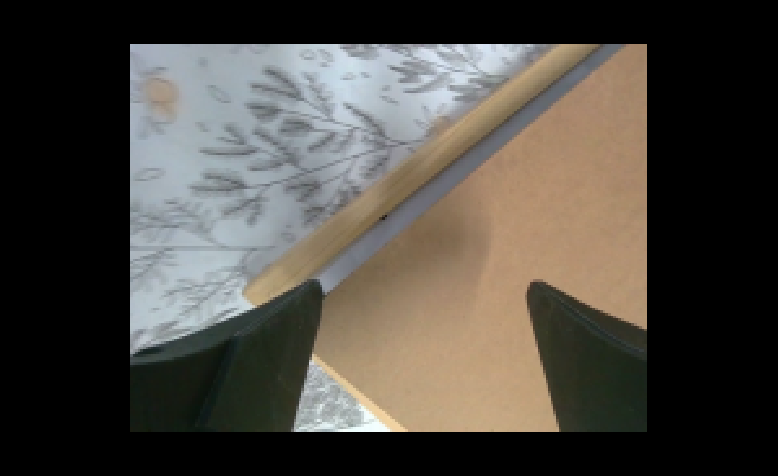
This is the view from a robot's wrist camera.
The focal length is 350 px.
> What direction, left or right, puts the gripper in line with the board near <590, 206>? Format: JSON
{"value": "right"}
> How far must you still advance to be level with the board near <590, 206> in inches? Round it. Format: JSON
{"value_in": 3}
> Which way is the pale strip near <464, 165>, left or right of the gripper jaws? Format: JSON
{"value": "right"}
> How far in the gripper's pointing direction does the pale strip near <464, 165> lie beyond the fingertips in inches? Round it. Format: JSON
{"value_in": 3}
